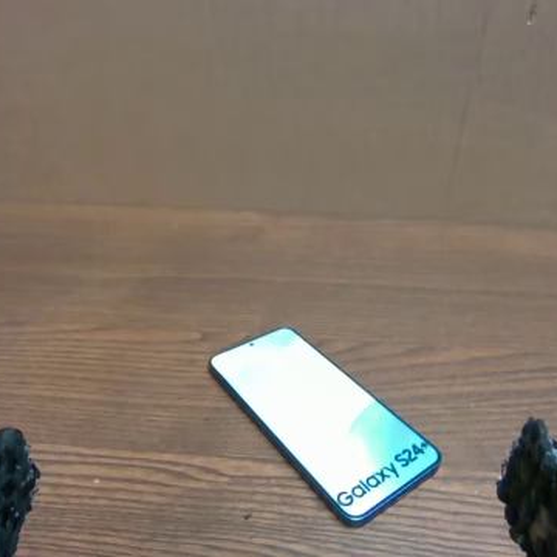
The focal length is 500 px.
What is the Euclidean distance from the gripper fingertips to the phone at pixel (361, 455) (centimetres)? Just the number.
21.7
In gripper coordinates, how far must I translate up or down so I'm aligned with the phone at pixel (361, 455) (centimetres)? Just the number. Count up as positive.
-15.1
